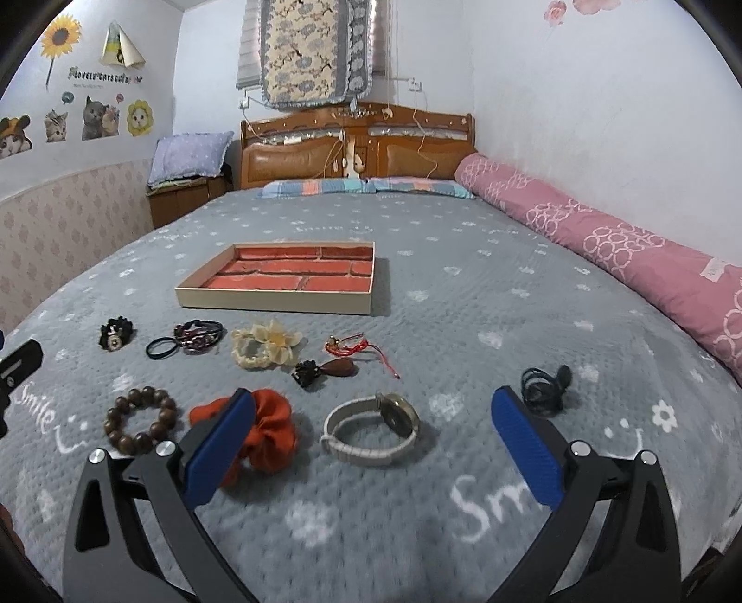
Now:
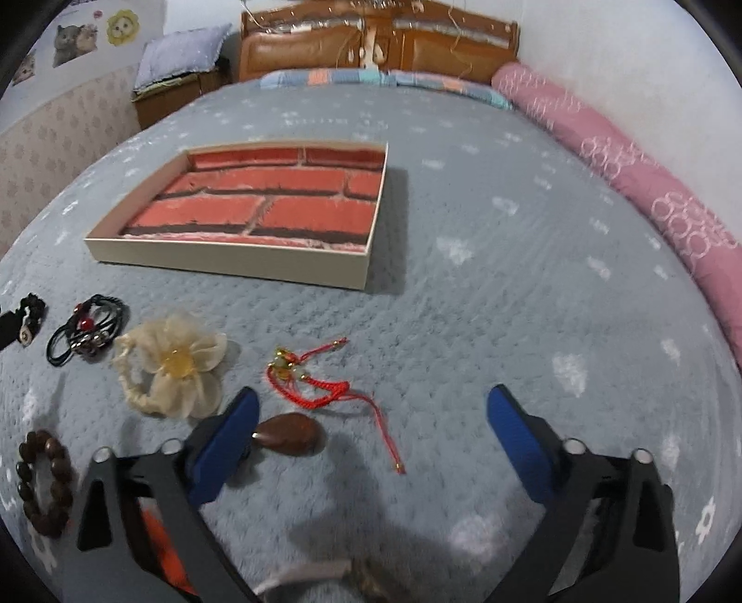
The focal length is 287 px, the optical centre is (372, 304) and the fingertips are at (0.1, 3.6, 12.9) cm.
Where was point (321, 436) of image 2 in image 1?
[355, 368]
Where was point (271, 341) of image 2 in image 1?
[324, 336]
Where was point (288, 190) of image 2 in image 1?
[315, 273]
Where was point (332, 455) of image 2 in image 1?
[362, 374]
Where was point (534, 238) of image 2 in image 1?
[471, 284]
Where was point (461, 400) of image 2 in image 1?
[425, 352]
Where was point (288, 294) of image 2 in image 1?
[329, 318]
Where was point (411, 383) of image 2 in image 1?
[398, 347]
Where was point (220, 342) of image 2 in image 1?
[298, 335]
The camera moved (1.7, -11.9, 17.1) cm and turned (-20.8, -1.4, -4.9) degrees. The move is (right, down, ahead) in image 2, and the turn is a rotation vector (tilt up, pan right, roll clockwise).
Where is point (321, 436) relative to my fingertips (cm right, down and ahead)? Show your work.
In image 1: (355, 368)
Lens distortion: small
Corrected for the turn = (355, 368) rotated by (20.8, 1.4, 4.9) degrees = (361, 261)
Parallax in y = 261 - 436 = -175 px
Pixels from centre = 261 - 304 = -43 px
Depth = (focal length * move down - pixels from centre * move ahead) / parallax = (287 * (-11.9) - (-43) * 17.1) / (-175) = (-3415.3 - (-735.3)) / (-175) = -2680 / (-175) = 15.3 cm
Right of the camera: about -3.0 cm
Down from the camera: about 7.7 cm
From the fingertips = (right, down, depth) - fingertips = (-3.0, 7.7, 15.3) - (0.1, 3.6, 12.9) = (-3.1, 4.1, 2.4) cm
Between the fingers? no
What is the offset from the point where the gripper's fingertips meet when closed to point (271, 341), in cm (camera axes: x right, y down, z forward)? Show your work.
In image 1: (324, 336)
Lens distortion: small
Corrected for the turn = (324, 336) rotated by (20.8, 1.4, 4.9) degrees = (332, 226)
Parallax in y = 226 - 341 = -115 px
Pixels from centre = 226 - 304 = -78 px
Depth = (focal length * move down - pixels from centre * move ahead) / parallax = (287 * (-11.9) - (-78) * 17.1) / (-115) = (-3415.3 - (-1333.8)) / (-115) = -2081.5 / (-115) = 18.1 cm
Right of the camera: about -6.7 cm
Down from the camera: about 2.5 cm
From the fingertips = (right, down, depth) - fingertips = (-6.7, 2.5, 18.1) - (0.1, 3.6, 12.9) = (-6.8, -1.1, 5.2) cm
Between the fingers? no
